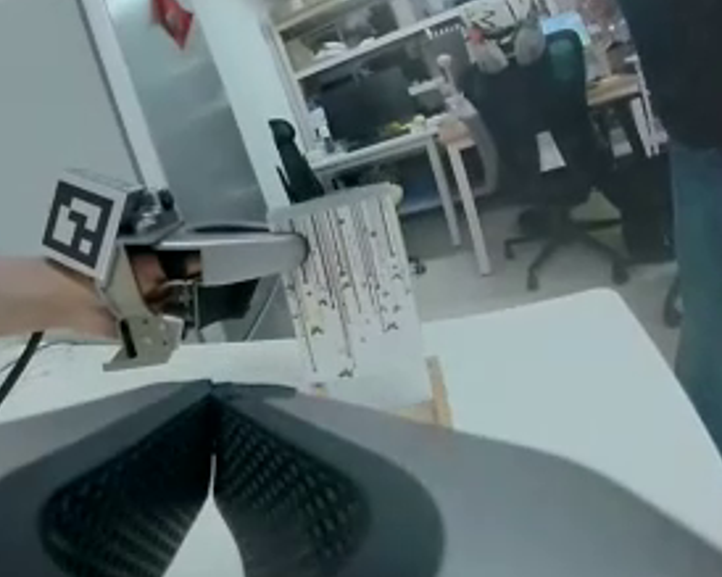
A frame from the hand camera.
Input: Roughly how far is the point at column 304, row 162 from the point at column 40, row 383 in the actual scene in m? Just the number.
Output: 2.09
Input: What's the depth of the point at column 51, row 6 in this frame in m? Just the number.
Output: 0.42
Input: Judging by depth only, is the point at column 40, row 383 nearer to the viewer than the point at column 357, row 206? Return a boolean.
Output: false
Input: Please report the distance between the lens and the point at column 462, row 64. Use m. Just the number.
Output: 2.26
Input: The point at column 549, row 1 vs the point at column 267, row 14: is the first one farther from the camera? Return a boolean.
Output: false
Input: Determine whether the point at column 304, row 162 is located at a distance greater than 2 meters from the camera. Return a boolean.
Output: true
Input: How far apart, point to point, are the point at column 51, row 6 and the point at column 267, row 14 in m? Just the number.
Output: 3.06
